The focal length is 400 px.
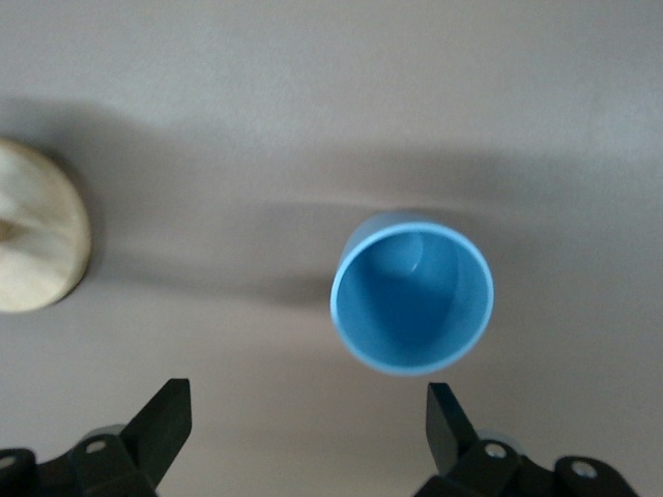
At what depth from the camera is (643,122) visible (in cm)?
26.9

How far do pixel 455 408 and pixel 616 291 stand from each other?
0.808 ft

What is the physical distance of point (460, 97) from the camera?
26.8 cm

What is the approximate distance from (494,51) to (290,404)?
304 mm

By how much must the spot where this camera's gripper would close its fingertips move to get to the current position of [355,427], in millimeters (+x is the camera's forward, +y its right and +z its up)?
(176, 28, -86)

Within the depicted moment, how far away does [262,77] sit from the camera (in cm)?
26.7

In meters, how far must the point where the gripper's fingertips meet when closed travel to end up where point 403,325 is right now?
0.104

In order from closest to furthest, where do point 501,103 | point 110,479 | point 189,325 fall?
point 110,479 < point 501,103 < point 189,325

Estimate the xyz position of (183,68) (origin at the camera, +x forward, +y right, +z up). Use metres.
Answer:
(0.267, -0.101, 0.123)

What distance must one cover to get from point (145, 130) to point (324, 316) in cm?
18.7

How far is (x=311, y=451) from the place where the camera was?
1.141 feet

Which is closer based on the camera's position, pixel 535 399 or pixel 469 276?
pixel 469 276

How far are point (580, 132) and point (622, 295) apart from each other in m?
0.130

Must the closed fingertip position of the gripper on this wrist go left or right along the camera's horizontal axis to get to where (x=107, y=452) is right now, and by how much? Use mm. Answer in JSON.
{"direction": "left", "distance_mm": 50}

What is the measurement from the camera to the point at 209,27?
26.0 centimetres

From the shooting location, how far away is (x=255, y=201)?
0.290 metres

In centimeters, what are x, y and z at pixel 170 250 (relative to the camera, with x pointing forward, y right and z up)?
(30.1, -12.4, 0.2)

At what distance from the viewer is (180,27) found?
0.260 metres

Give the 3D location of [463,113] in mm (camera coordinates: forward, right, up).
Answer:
(271, 87, 95)

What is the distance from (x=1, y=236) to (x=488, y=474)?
1.122 feet

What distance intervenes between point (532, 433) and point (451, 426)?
0.275m

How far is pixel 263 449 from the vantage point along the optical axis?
0.348m

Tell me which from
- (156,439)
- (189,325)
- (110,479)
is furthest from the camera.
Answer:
(189,325)

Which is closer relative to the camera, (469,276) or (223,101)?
(469,276)

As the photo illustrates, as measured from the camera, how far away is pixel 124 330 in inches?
12.62

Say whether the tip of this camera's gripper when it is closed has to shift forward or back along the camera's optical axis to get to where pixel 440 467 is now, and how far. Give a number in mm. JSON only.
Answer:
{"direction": "back", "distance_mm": 33}

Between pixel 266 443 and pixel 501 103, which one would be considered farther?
pixel 266 443
